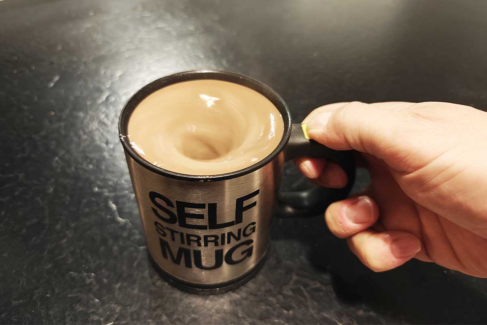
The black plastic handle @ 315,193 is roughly 1.6in across.
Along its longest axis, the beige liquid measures 3.2in.
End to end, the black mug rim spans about 3.5in.
